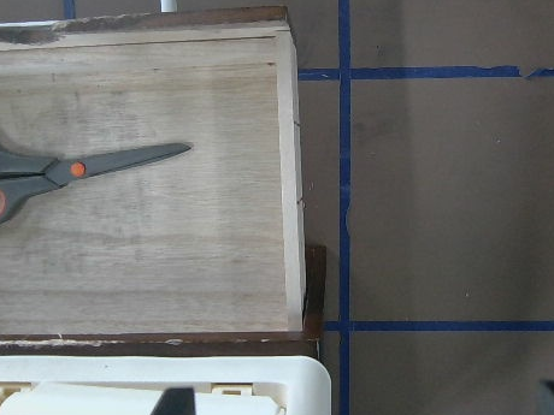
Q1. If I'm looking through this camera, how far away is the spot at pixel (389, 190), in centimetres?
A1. 50.5

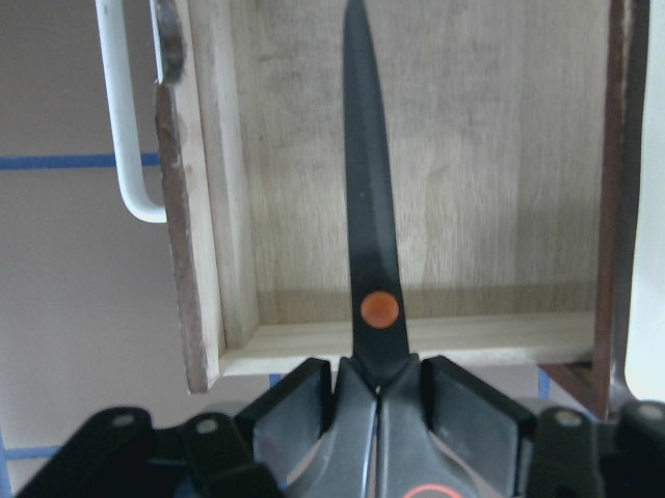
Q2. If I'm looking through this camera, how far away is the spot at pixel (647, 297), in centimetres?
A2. 19.0

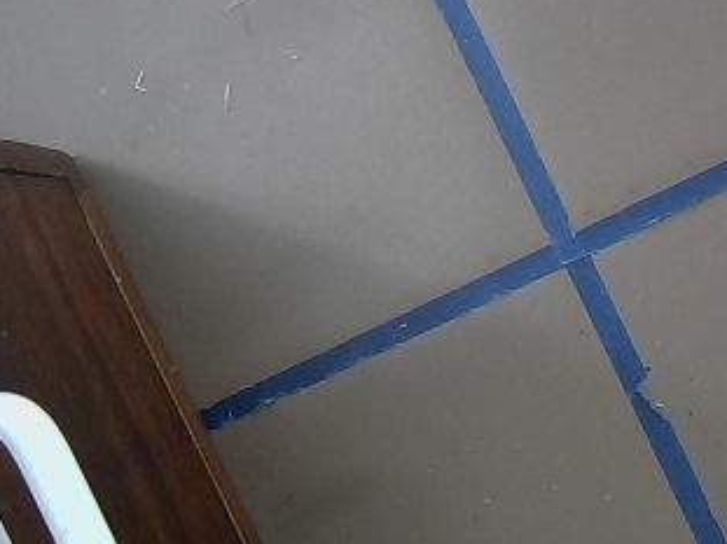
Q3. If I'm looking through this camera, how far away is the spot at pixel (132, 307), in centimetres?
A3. 42.1

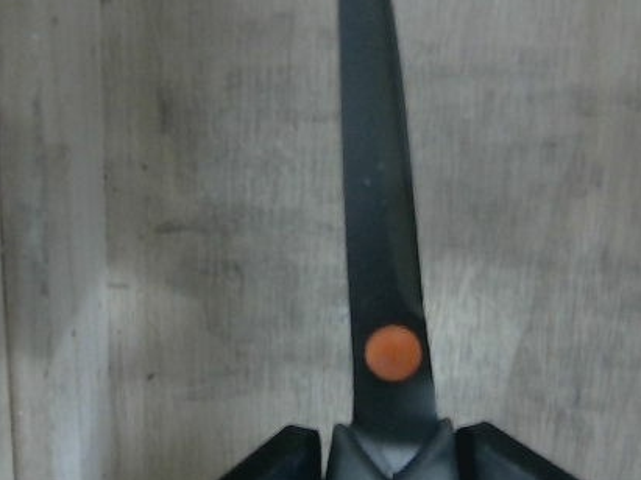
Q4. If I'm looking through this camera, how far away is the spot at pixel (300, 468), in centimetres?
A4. 12.8

